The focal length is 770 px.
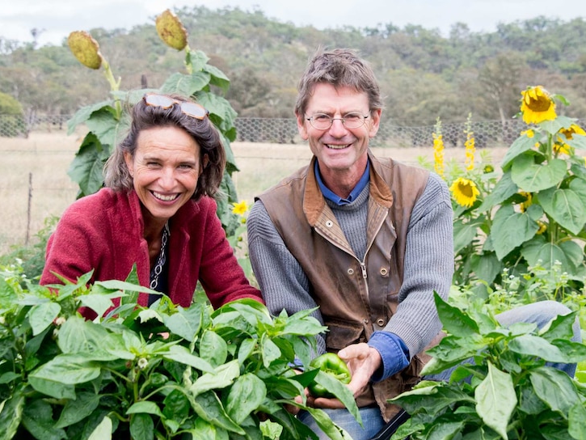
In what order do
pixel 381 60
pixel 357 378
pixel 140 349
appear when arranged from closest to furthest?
pixel 140 349, pixel 357 378, pixel 381 60

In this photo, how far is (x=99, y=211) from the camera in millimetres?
2462

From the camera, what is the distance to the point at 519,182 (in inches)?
156

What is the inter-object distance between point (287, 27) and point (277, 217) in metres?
46.6

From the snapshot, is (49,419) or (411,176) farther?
(411,176)

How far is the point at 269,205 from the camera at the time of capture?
2.50 meters

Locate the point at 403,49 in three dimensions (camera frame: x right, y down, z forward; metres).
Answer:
(5.93, -9.12, 41.04)

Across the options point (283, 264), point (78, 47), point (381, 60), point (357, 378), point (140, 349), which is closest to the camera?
point (140, 349)

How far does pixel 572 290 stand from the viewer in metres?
3.69

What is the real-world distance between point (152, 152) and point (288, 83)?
92.4ft

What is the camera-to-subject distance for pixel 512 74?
25019mm

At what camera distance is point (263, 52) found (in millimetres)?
40689

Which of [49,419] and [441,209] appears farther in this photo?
[441,209]

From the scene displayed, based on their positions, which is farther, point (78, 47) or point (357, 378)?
point (78, 47)

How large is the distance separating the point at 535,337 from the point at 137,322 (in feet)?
2.66

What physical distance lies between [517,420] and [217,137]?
1432 mm

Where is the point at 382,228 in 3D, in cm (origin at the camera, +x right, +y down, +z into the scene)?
(29, 3, 244)

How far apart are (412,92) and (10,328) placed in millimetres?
27971

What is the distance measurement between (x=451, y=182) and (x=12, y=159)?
11766 millimetres

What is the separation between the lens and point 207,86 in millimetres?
4232

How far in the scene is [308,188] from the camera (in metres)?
2.50

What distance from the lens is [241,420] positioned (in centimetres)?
144

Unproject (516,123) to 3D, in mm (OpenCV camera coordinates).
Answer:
(5005, -2159, 17076)
